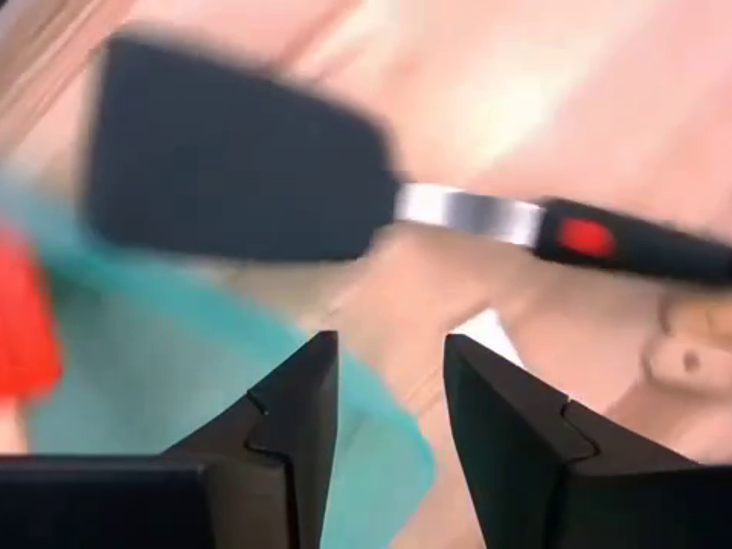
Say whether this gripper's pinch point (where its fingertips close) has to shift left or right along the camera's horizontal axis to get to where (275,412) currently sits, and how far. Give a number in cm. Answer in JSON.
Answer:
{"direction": "left", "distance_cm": 1.9}

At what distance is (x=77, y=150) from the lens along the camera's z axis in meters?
0.196

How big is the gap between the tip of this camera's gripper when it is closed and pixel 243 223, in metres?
0.097

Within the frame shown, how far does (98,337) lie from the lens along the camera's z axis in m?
0.211

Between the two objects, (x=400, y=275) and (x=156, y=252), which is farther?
(x=400, y=275)

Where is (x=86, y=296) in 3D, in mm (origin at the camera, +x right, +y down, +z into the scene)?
(-120, 10, 207)

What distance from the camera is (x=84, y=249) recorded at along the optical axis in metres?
0.203

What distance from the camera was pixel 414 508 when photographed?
0.247 metres

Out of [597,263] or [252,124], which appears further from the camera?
[597,263]

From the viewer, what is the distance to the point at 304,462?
0.068 metres

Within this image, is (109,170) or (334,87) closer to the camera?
(109,170)

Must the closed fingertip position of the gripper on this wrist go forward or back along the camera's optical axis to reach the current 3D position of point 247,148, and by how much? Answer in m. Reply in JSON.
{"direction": "forward", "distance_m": 0.066}

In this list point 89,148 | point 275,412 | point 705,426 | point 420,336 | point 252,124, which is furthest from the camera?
point 705,426

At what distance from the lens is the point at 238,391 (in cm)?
22.5

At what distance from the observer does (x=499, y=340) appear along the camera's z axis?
0.759 feet

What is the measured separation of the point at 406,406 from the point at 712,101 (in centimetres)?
19.3

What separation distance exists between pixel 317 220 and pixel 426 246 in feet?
0.172

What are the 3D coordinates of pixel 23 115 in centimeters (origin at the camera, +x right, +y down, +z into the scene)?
(-13.7, -6.4, 19.1)

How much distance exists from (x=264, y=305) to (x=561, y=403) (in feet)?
0.532

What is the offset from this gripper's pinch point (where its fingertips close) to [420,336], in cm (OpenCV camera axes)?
(1.9, 0.8, 11.9)

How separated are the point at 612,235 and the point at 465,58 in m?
0.093

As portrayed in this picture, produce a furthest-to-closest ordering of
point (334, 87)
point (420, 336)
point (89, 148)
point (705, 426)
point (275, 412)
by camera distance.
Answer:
point (705, 426) > point (420, 336) > point (334, 87) > point (89, 148) > point (275, 412)

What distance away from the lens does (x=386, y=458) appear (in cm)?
24.0

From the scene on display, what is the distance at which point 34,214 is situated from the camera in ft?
0.651

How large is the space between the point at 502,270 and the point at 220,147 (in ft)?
0.435

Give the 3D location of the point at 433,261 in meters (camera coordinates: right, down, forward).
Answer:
(0.030, -0.006, 0.222)

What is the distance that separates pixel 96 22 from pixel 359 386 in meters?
0.186
